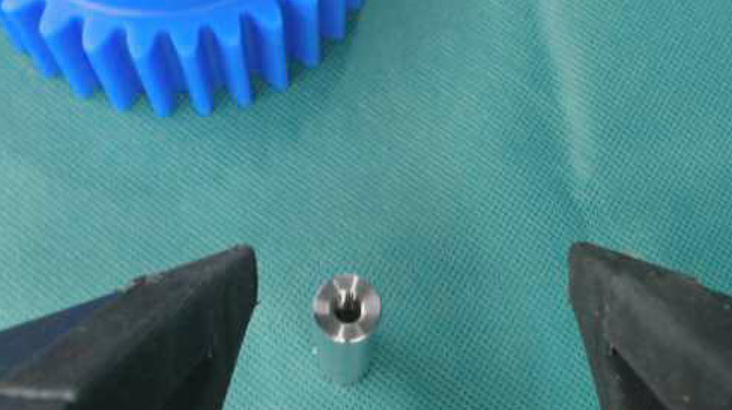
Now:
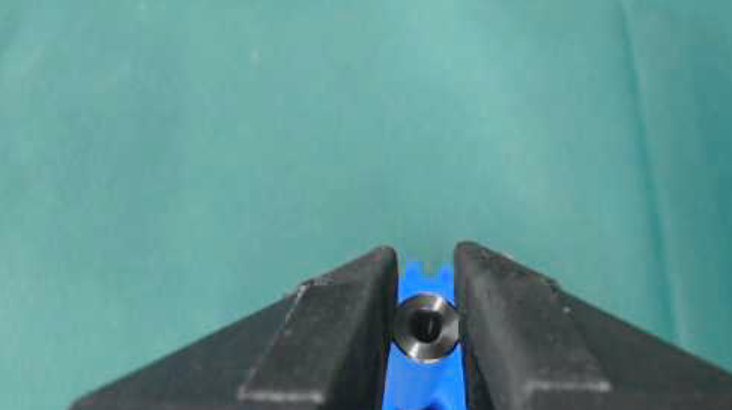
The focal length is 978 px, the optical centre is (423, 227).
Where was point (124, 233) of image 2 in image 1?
out of view
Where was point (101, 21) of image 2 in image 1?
out of view
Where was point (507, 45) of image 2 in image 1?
out of view
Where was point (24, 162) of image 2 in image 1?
out of view
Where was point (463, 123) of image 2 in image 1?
out of view
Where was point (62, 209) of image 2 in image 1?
out of view
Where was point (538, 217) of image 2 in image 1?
out of view
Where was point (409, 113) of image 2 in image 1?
out of view
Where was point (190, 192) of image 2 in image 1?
out of view
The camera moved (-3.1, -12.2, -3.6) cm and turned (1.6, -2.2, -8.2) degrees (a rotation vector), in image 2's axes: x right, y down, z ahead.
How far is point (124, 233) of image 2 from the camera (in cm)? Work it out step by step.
Same point in image 1: out of view, so can't triangulate
Depth ≈ 28.8 cm
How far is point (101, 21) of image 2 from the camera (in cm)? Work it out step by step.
Same point in image 1: out of view, so can't triangulate
Depth ≈ 31.1 cm
